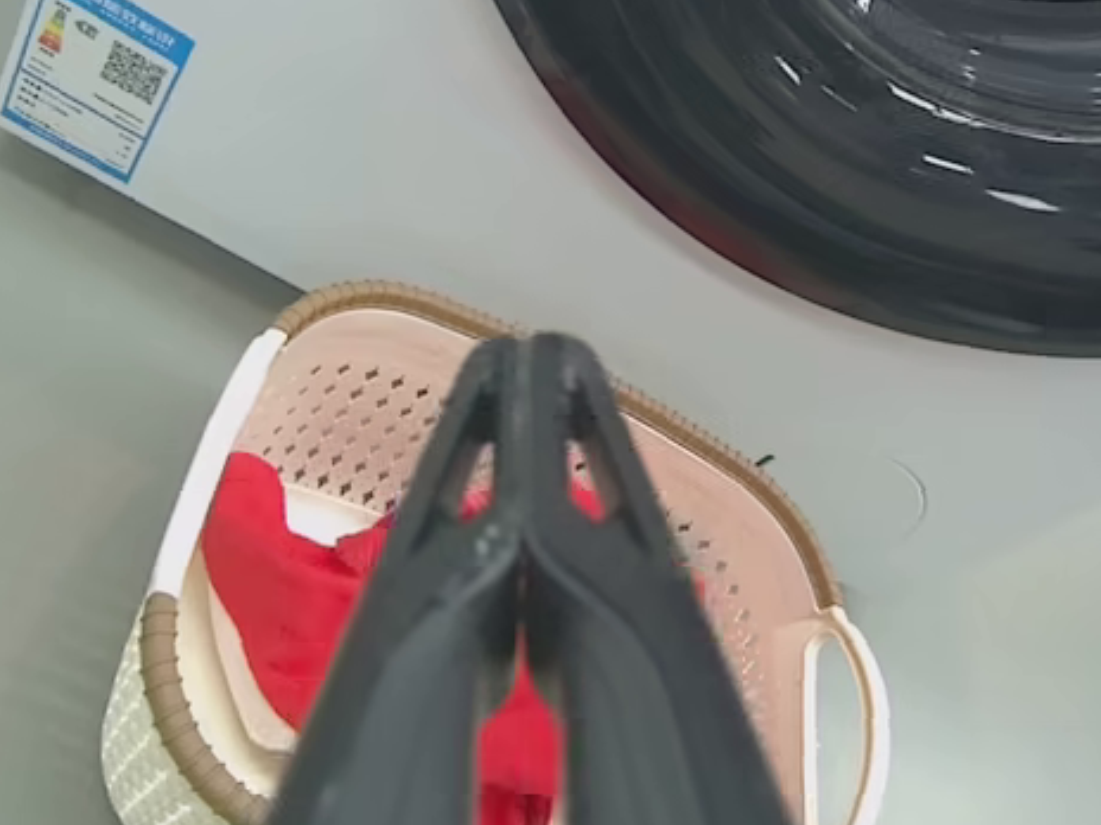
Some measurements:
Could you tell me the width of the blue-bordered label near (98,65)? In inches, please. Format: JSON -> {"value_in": 2.8}
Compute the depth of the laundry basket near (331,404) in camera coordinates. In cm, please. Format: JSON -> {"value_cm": 52.9}
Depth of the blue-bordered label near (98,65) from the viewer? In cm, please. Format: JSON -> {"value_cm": 53.6}
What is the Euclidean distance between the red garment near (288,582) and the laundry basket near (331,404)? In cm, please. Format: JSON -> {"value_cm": 8.7}
